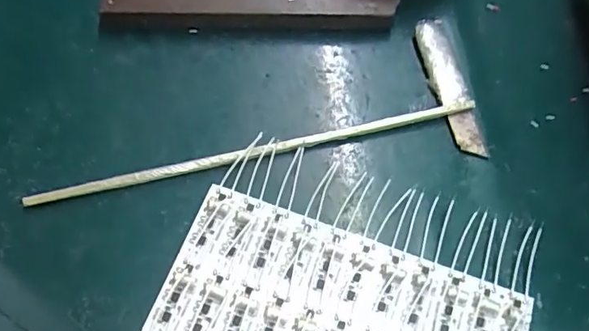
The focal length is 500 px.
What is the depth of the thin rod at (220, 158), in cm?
30.5
